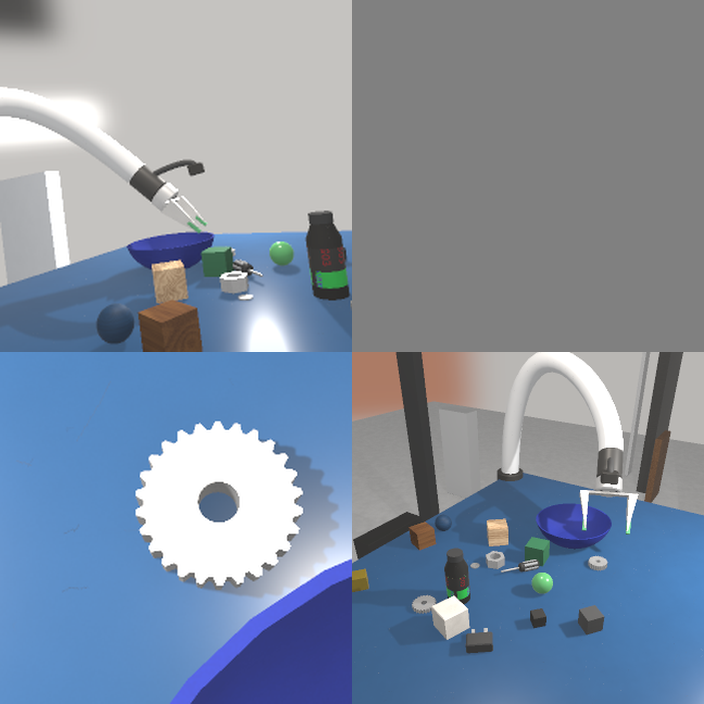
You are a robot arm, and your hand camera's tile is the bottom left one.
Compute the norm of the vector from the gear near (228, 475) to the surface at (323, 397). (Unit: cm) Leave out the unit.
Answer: 3.9
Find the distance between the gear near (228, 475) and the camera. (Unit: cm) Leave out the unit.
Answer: 17.7
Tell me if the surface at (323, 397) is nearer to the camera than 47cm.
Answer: Yes.
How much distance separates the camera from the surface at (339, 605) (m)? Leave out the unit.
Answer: 0.138
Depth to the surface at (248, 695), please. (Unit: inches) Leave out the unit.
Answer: 5.6
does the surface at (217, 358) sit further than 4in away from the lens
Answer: Yes.
